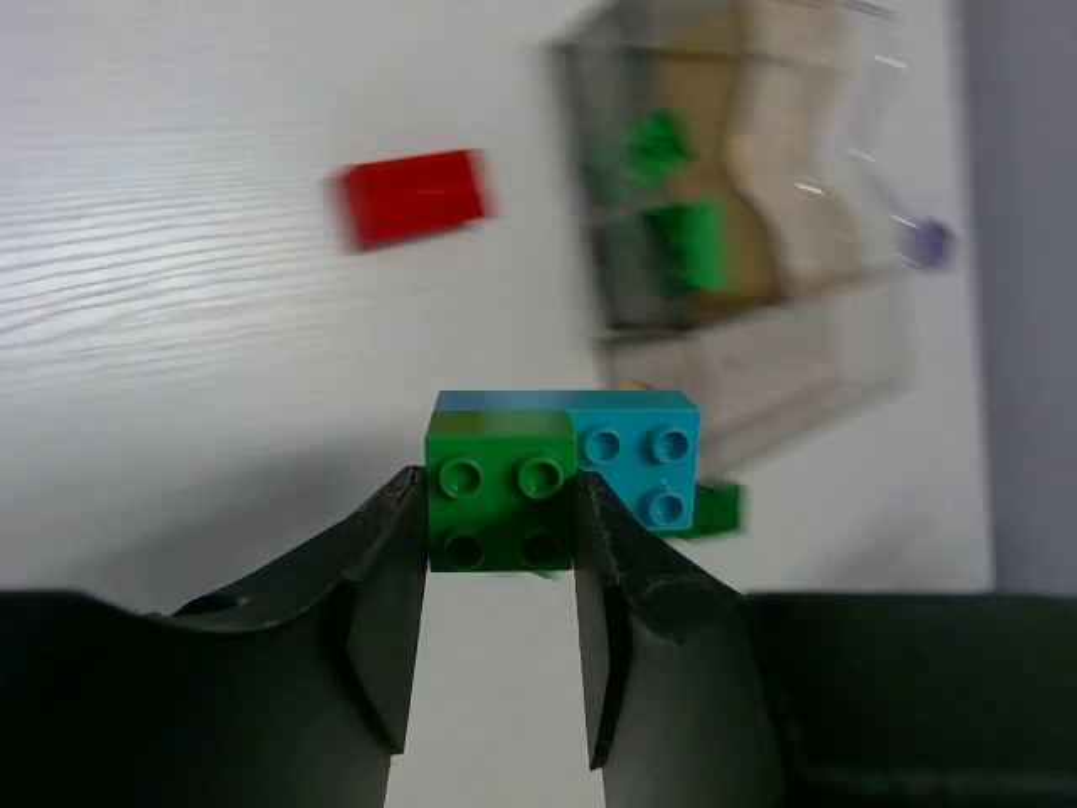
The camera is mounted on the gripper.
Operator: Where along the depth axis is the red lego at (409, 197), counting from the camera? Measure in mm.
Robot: Roughly 282 mm
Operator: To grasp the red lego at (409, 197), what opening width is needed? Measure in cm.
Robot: Roughly 3.2 cm
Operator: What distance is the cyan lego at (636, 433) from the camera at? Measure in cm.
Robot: Roughly 15.8 cm
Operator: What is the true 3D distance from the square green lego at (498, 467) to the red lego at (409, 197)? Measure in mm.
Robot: Roughly 184 mm
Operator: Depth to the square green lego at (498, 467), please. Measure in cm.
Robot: Roughly 13.6 cm
